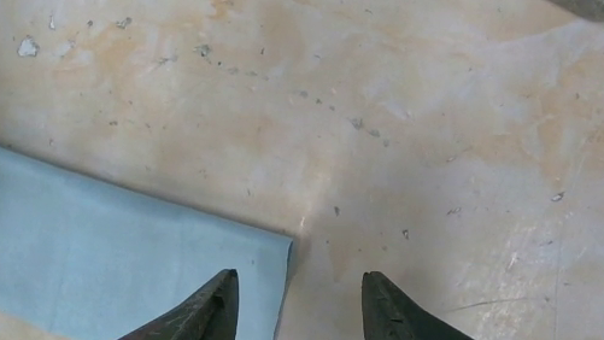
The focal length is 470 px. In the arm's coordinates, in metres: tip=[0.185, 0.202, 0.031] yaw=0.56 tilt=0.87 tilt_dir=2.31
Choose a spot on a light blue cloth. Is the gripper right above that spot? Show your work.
Light blue cloth: pixel (86, 257)
Going straight down, the gripper lands at: (313, 273)
Gap right in the image ≈ -0.091 m
Gap up in the image ≈ 0.003 m
Image right, in the arm's axes = (cos(yaw), sin(yaw)) = (cos(0.56), sin(0.56)) = (0.847, 0.531)
Image up, in the arm's axes = (-sin(yaw), cos(yaw)) = (-0.531, 0.847)
Move = gap right · image right + gap up · image up = -0.091 · (0.847, 0.531) + 0.003 · (-0.531, 0.847) = (-0.079, -0.046) m
Target = tip + move = (0.185, 0.202) + (-0.079, -0.046) = (0.106, 0.156) m
Length of the move = √((-0.079)² + (-0.046)²) = 0.091 m
Lined up (within 0.02 m)? 0.091 ≥ 0.02, so no
